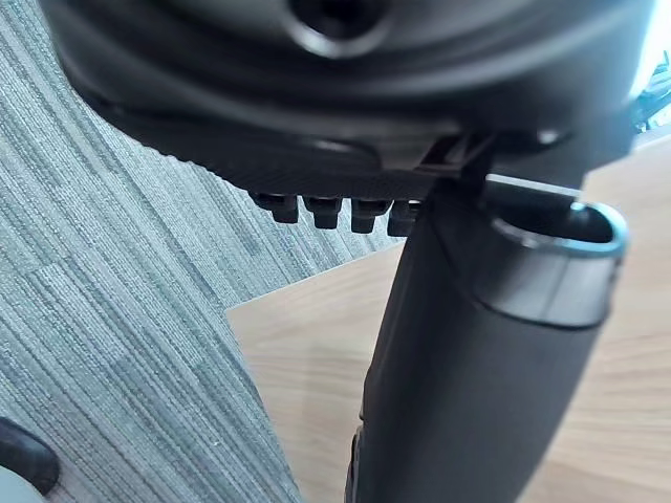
Input: Please tell me the depth of the spot at pixel 137,394 as seen from the camera.
Output: ~44.8cm
Input: What's the z-distance of the spot at pixel 288,434 from the camera?
Output: ~48.6cm
Input: How far does the camera sit from the spot at pixel 580,483?
Output: ~20.4cm
Input: Please estimate how far the spot at pixel 288,434 lies from the spot at pixel 245,324.
Output: ~18.7cm
Input: Which is closest to the camera between the spot at pixel 245,324 and the spot at pixel 556,300?
Output: the spot at pixel 556,300
Input: the camera and the spot at pixel 87,51 more than 2cm apart? Answer yes or no.
Output: yes
